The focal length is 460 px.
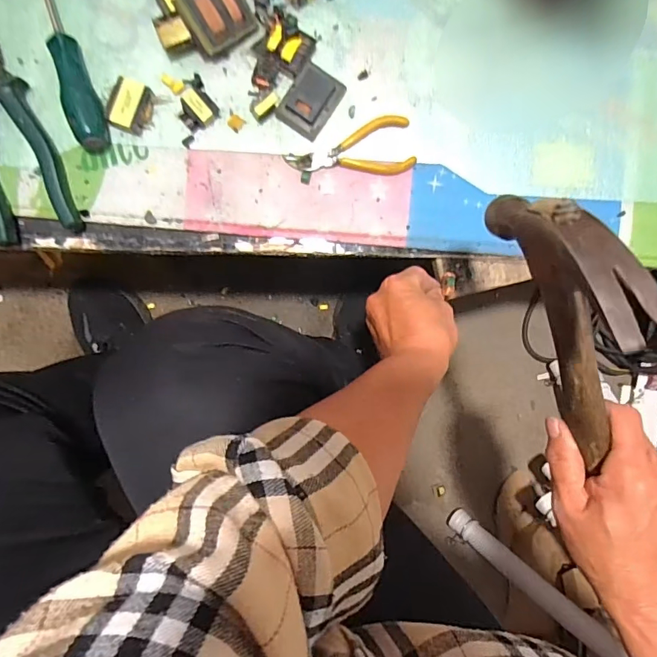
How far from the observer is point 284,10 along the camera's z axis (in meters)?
0.404

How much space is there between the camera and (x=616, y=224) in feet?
1.425

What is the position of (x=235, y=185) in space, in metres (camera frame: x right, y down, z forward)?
(-0.084, -0.132, 0.420)

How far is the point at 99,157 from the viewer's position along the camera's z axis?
412 millimetres

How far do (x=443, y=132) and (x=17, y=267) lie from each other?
1.959 ft

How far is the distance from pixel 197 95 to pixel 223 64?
41 mm

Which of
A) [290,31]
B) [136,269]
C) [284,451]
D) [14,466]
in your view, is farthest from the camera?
[136,269]

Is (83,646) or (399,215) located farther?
(399,215)

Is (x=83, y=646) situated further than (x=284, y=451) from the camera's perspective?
No

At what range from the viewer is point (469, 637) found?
223 mm

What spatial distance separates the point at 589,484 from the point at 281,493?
8.51 inches

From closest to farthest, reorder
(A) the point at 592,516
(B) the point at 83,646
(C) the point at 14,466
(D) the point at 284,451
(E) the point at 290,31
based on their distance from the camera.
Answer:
(B) the point at 83,646
(D) the point at 284,451
(A) the point at 592,516
(C) the point at 14,466
(E) the point at 290,31

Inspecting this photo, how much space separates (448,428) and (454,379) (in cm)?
8.0

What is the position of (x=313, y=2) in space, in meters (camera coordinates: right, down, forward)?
(-0.014, -0.294, 0.408)

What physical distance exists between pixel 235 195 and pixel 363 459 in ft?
0.917

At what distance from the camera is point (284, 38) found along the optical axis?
398 millimetres

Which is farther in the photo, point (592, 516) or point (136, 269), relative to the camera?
point (136, 269)

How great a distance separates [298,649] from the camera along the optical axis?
164 mm

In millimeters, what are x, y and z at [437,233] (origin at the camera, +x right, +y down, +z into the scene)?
(103, -89, 427)

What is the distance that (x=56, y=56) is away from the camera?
38.6 cm

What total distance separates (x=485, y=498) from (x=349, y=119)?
61.7 centimetres

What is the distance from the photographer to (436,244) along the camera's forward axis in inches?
16.96

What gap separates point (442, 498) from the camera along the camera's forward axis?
0.737 m
